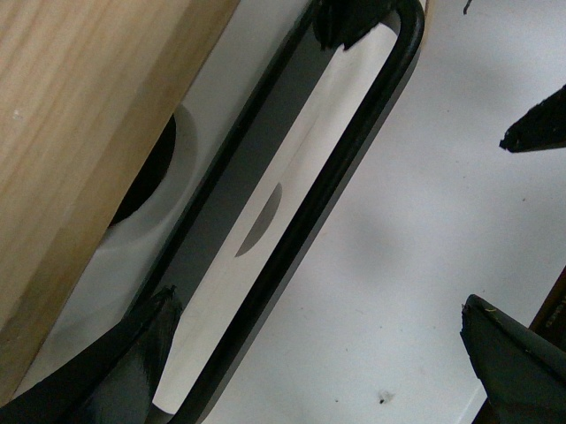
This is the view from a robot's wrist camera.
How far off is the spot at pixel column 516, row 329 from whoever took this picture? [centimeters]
8.4 cm

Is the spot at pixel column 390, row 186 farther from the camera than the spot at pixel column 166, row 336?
Yes

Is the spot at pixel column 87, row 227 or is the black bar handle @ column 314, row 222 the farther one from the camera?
The black bar handle @ column 314, row 222

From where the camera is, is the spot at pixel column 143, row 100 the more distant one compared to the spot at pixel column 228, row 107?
No

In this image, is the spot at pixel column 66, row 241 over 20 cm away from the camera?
No

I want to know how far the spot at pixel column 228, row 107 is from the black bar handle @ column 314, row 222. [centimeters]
4.0 cm

